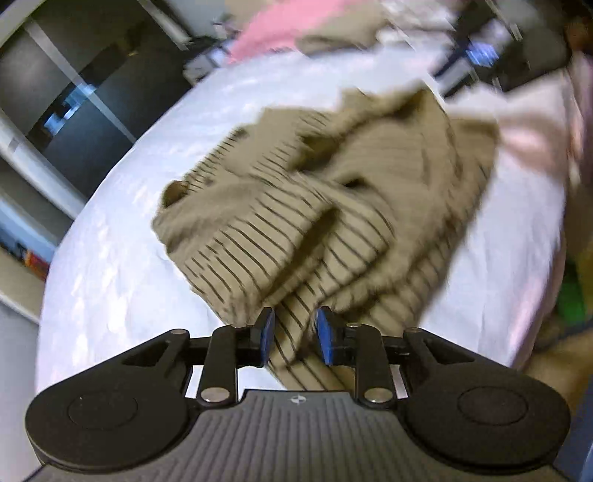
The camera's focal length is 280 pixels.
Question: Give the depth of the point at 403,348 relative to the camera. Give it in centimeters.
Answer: The depth is 8.4 cm.

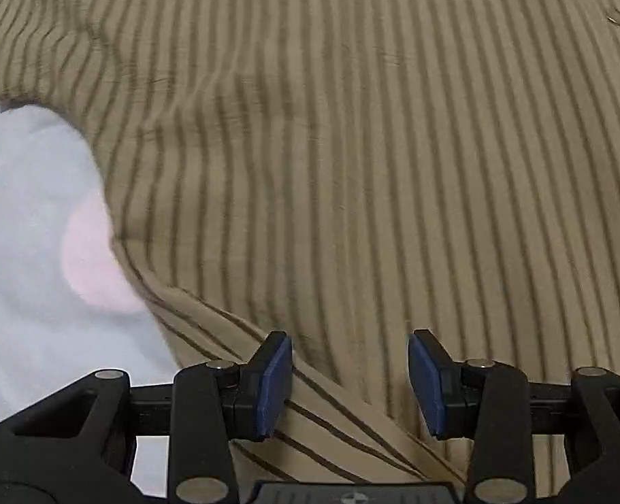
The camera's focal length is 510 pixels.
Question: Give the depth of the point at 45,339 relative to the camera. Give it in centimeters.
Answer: The depth is 20.7 cm.

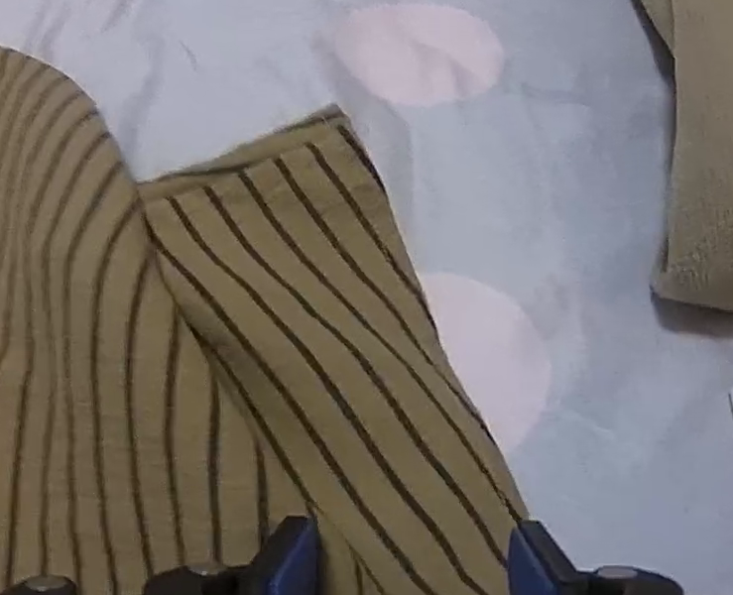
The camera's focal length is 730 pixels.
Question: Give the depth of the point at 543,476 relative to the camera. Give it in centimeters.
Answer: The depth is 21.1 cm.

